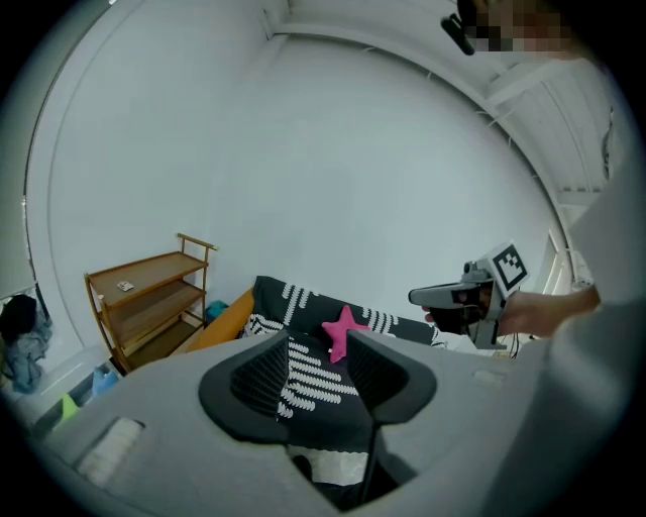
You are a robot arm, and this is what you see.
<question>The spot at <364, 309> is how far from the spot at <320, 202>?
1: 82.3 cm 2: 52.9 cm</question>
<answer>1</answer>
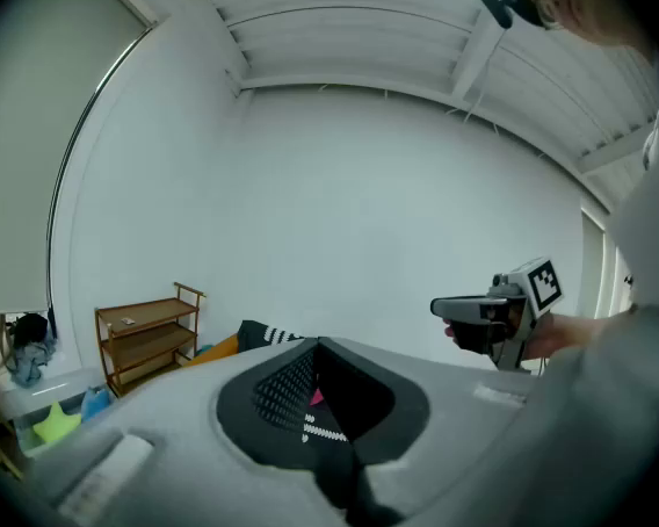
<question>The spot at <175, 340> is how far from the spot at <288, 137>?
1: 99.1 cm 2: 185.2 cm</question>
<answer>2</answer>
